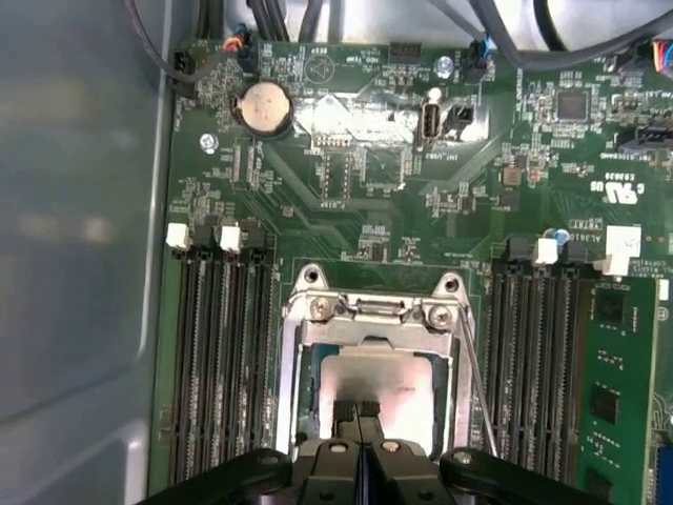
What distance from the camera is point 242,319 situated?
169 millimetres

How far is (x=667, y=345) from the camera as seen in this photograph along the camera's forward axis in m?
0.161

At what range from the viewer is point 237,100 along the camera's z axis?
6.51 inches

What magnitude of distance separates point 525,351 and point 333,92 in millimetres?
129

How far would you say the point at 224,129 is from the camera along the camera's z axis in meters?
0.173

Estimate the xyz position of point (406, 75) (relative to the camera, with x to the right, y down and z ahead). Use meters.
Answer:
(0.029, -0.074, 0.169)

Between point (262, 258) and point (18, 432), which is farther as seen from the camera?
point (262, 258)

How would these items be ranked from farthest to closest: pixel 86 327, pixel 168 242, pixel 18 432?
pixel 168 242 → pixel 86 327 → pixel 18 432

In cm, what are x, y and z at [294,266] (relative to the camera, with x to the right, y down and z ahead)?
(-1.6, 0.4, 17.0)

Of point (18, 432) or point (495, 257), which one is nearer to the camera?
point (18, 432)

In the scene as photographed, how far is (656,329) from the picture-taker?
12.9 cm

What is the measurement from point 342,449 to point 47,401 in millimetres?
84

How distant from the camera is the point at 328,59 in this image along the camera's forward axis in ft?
0.561

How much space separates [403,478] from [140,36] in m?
0.157

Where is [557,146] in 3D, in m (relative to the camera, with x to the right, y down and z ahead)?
(0.089, -0.044, 0.165)

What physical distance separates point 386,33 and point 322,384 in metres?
0.152

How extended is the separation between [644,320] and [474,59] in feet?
0.353

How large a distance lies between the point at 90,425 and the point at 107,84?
0.366 ft

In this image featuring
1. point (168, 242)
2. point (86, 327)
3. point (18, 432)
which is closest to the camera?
point (18, 432)

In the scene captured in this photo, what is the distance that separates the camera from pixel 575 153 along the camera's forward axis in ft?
0.540

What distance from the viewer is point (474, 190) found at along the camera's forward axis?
0.166m

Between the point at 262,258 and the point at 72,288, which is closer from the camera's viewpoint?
the point at 72,288

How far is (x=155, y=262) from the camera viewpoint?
6.62 inches
